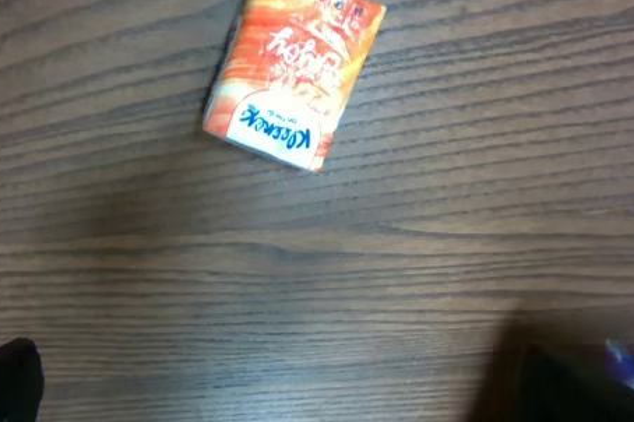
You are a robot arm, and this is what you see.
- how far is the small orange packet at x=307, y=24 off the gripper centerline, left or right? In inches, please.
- 0.6 in right
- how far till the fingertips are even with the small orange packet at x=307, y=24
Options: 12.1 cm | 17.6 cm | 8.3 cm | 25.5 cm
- 12.1 cm
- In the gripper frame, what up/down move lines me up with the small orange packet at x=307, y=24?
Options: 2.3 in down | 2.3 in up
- 2.3 in up
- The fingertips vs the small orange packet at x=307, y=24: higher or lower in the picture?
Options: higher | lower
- lower
